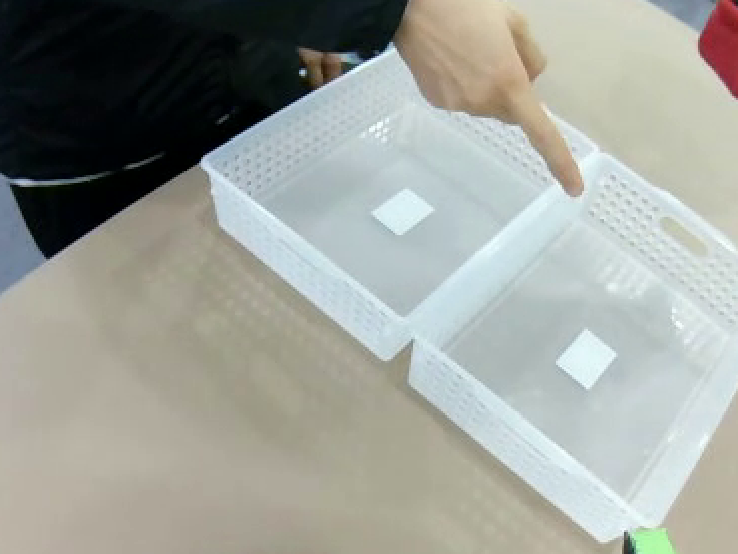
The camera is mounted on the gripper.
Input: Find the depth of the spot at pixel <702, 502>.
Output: 52.2 centimetres.
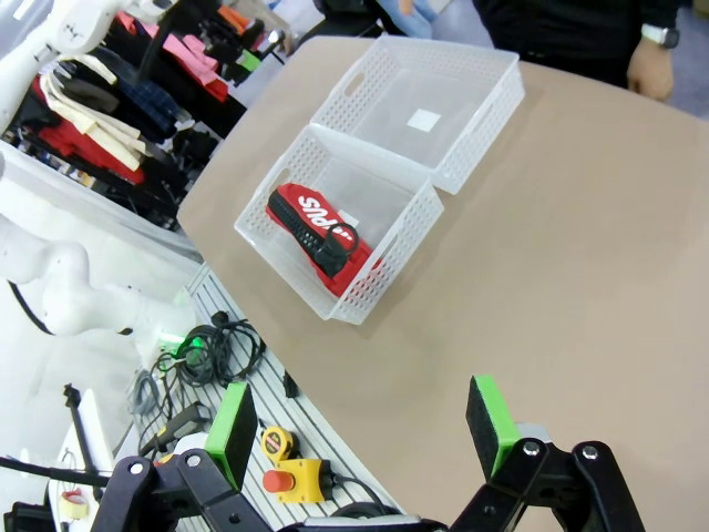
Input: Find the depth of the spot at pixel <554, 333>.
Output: 38.6 centimetres.
